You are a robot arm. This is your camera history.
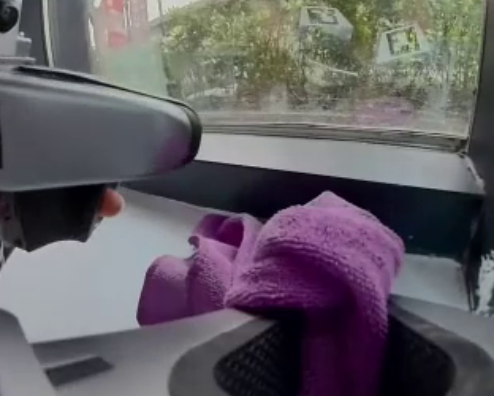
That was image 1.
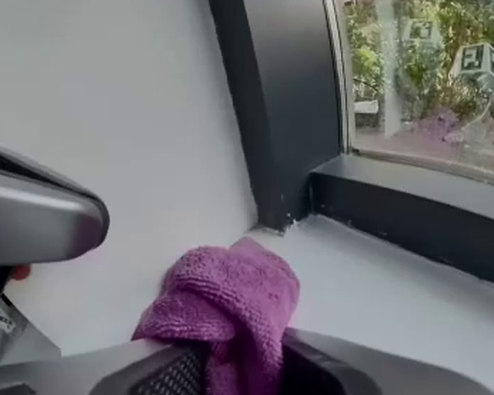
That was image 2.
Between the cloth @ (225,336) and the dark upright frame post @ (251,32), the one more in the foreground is the cloth.
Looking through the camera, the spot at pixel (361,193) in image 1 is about 13.0 cm away.
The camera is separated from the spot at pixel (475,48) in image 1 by 9.5 cm.
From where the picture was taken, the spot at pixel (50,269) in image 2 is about 12.9 cm away.
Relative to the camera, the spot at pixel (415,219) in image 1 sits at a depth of 11.5 cm.
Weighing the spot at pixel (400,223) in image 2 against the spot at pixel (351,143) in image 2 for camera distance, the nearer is the spot at pixel (400,223) in image 2.
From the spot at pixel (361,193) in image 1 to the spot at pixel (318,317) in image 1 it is 8.3 cm.
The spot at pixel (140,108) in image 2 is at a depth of 15.1 cm.
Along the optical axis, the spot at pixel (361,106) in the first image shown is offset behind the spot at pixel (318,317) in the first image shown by 11.0 cm.
